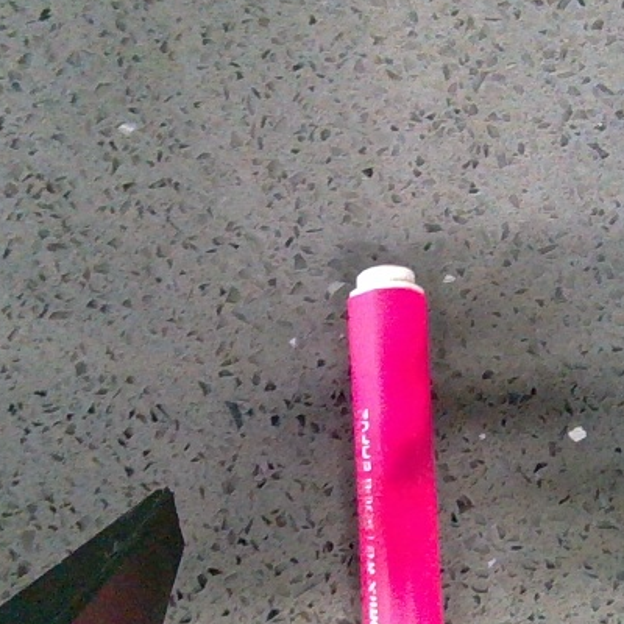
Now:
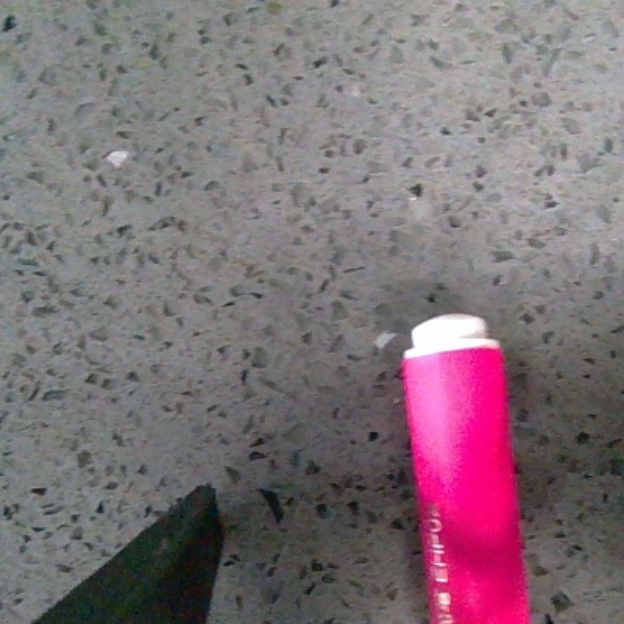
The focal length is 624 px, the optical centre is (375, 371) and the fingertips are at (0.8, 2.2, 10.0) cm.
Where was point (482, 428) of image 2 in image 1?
[406, 352]
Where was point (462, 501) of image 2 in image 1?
[387, 412]
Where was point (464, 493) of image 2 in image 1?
[389, 406]
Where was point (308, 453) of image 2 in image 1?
[267, 373]
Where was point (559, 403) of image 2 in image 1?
[471, 345]
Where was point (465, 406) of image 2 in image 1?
[393, 334]
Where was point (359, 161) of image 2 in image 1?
[324, 146]
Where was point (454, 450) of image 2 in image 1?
[383, 370]
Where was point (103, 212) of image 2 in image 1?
[112, 171]
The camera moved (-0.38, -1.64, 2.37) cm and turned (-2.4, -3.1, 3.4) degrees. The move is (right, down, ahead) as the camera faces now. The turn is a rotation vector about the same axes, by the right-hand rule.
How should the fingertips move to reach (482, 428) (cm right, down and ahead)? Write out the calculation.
In image 1: (406, 352)
Lens distortion: small
Corrected for the turn = (406, 352) rotated by (2.4, 3.1, -3.4) degrees = (438, 323)
Parallax in y = 323 − 428 = -105 px
Pixels from centre = 323 − 371 = -48 px
Depth = (focal length × move down − pixels from centre × move ahead) ÷ parallax = (624 × (-1.64) − (-48) × 2.37) ÷ (-105) = (-1023.36 − (-113.76)) ÷ (-105) = -909.6 ÷ (-105) = 8.7 cm
Right of the camera = (x − centre x) × depth ÷ focal length = (482 − 375) × 8.7 ÷ 624 = 1.5 cm
Down from the camera = (y − centre y) × depth ÷ focal length = (428 − 371) × 8.7 ÷ 624 = 0.8 cm
Offset = (right, down, depth) − fingertips = (1.5, 0.8, 8.7) − (0.8, 2.2, 10.0) = (0.7, -1.4, -1.3) cm
Between the fingers? no
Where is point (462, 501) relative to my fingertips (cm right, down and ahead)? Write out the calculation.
In image 1: (387, 412)
Lens distortion: small
Corrected for the turn = (387, 412) rotated by (2.4, 3.1, -3.4) degrees = (422, 384)
Parallax in y = 384 − 501 = -117 px
Pixels from centre = 384 − 371 = 13 px
Depth = (focal length × move down − pixels from centre × move ahead) ÷ parallax = (624 × (-1.64) − 13 × 2.37) ÷ (-117) = (-1023.36 − 30.81) ÷ (-117) = -1054.17 ÷ (-117) = 9.0 cm
Right of the camera = (x − centre x) × depth ÷ focal length = (462 − 375) × 9.0 ÷ 624 = 1.3 cm
Down from the camera = (y − centre y) × depth ÷ focal length = (501 − 371) × 9.0 ÷ 624 = 1.9 cm
Offset = (right, down, depth) − fingertips = (1.3, 1.9, 9.0) − (0.8, 2.2, 10.0) = (0.5, -0.3, -1.0) cm
Between the fingers? yes
